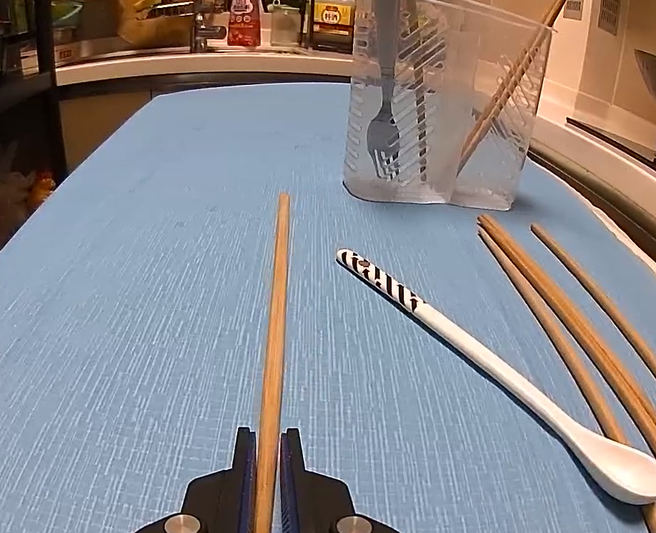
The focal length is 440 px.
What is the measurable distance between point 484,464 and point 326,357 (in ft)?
0.234

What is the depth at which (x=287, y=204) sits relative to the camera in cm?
28.6

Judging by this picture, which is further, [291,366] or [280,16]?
[280,16]

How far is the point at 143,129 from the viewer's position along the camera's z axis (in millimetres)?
445

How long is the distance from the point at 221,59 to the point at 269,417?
874mm

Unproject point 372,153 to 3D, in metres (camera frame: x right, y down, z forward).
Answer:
(0.032, -0.079, 0.299)

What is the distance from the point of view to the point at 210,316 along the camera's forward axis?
0.585 feet

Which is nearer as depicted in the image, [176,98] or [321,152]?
[321,152]

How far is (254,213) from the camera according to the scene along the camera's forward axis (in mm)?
271

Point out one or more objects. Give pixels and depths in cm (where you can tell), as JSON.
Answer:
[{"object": "clear holder", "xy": [448, 96]}, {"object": "blue mat", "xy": [55, 367], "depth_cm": 14.1}]

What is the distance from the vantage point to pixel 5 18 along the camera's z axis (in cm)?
68.0

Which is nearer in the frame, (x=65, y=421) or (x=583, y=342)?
(x=65, y=421)

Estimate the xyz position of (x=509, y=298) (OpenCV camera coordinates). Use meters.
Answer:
(0.097, 0.014, 0.220)

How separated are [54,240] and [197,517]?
0.707 feet

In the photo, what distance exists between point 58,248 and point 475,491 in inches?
9.30

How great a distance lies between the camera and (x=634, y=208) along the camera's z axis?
40.4 centimetres

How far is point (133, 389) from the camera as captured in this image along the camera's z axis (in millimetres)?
138

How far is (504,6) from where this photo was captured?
0.969m
